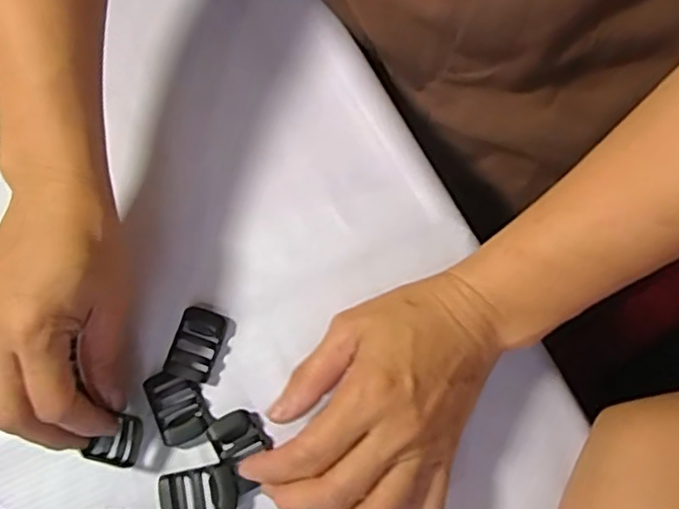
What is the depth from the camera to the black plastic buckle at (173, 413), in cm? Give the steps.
Edges: (162, 371), (189, 444)
Actual size across the line of sight ≈ 4.0 cm
Size in the image = sqrt((189 - 162)^2 + (444 - 371)^2) = 78 px
Focal length ≈ 640 px
Depth = focal length * actual size / size in the image = 640 * 4.0 / 78 = 32.8 cm
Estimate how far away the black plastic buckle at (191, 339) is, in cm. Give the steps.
Edges: (211, 309), (184, 378)
Actual size across the line of sight ≈ 4.0 cm
Size in the image = sqrt((211 - 184)^2 + (378 - 309)^2) = 74 px
Depth = focal length * actual size / size in the image = 640 * 4.0 / 74 = 34.6 cm
